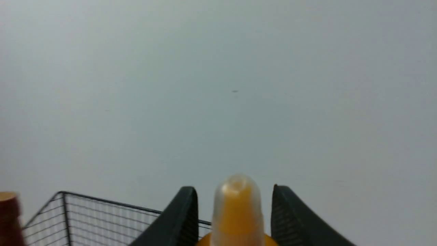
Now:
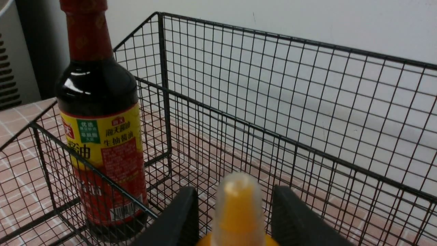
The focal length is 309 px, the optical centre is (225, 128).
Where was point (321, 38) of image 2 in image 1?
hidden
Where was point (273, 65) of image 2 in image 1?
hidden
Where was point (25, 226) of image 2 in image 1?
out of view
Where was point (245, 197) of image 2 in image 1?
moved
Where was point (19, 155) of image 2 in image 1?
out of view
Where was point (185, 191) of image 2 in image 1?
on the gripper
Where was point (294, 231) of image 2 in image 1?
on the gripper
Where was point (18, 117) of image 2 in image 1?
out of view
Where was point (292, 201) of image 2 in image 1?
on the gripper
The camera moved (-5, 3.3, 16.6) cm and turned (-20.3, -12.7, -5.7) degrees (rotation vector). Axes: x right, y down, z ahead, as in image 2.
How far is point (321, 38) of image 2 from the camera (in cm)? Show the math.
In image 1: hidden, so can't triangulate
Depth by eye ≈ 38.4 cm
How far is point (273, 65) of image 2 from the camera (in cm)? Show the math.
In image 1: hidden, so can't triangulate
Depth by eye ≈ 45.3 cm
